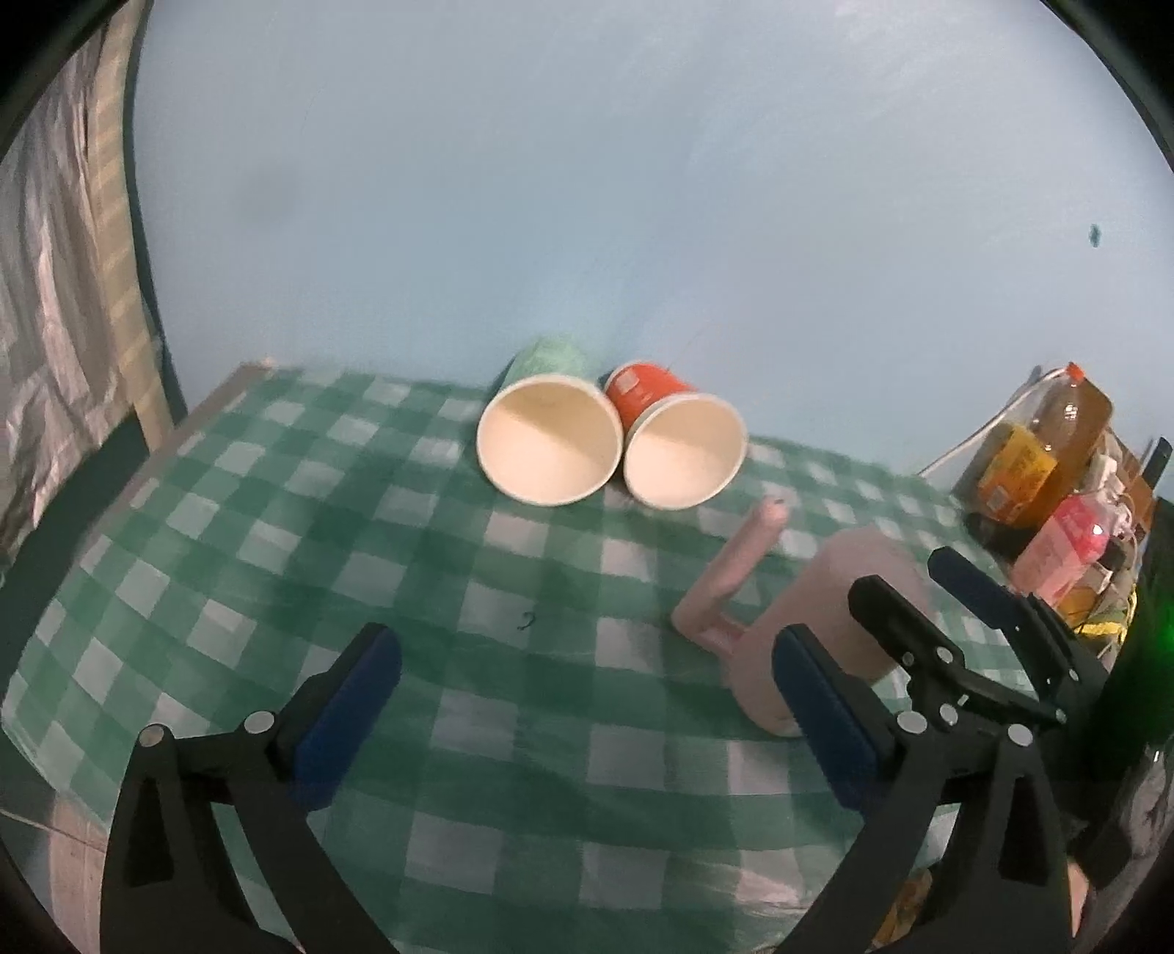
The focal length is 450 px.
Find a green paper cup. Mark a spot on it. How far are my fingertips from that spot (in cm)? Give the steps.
Where the fingertips would meet: pixel (583, 612), depth: about 13.1 cm
Green paper cup: pixel (548, 432), depth: about 31.2 cm
Ahead = object depth - fingertip depth = 31.2 - 13.1 = 18.1 cm
Right of the fingertips: about -2.4 cm
Down from the fingertips: about -7.8 cm
Total distance = sqrt(ahead^2 + right^2 + down^2) = sqrt(18.1^2 + (-2.4)^2 + (-7.8)^2) = 19.9 cm
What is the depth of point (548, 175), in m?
0.28
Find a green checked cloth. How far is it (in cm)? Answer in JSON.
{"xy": [560, 780], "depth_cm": 16.7}
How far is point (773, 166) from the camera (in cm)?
26.5
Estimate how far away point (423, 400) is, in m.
0.36
